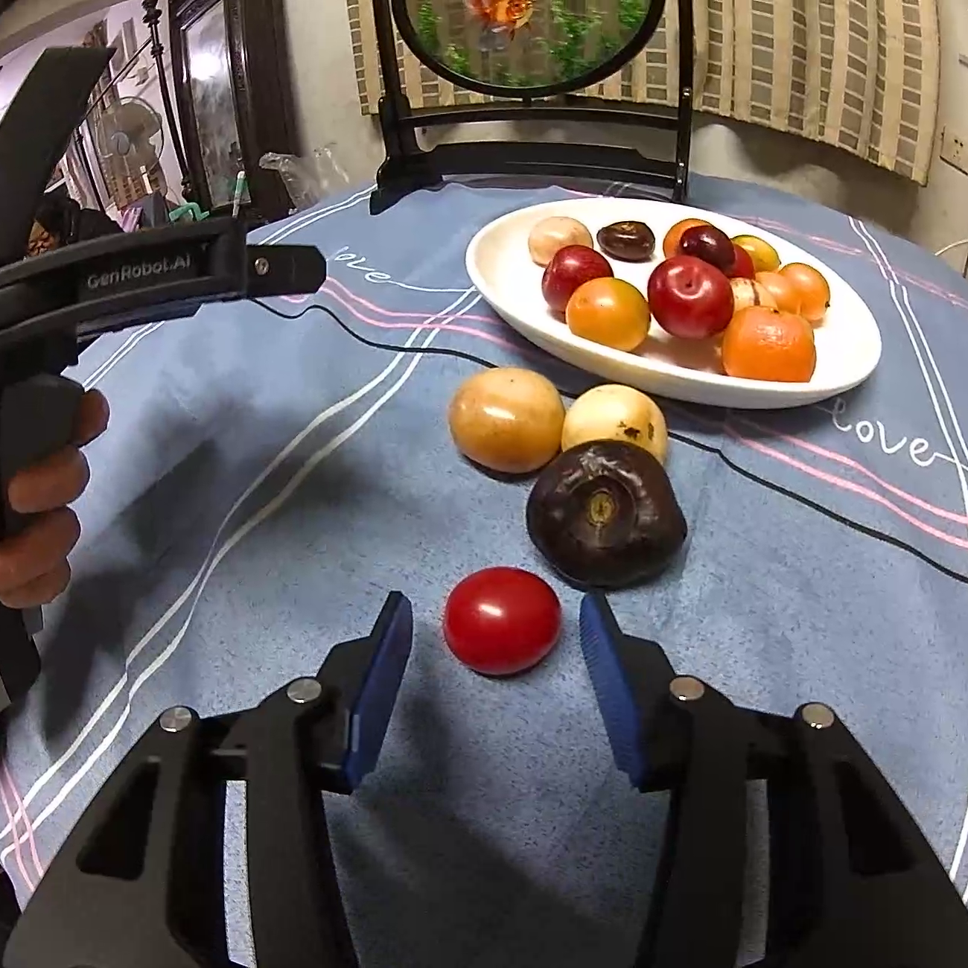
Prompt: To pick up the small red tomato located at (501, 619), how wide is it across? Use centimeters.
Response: Approx. 3.2 centimeters

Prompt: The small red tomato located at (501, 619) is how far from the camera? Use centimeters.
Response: Approx. 11.5 centimeters

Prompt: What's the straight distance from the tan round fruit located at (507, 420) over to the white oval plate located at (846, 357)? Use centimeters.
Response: Approx. 19.4 centimeters

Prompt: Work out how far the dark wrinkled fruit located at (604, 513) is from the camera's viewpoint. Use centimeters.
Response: Approx. 12.9 centimeters

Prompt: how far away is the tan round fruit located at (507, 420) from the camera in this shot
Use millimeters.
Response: Approx. 163 millimeters

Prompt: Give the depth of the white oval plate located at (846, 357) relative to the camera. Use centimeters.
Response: Approx. 18.9 centimeters

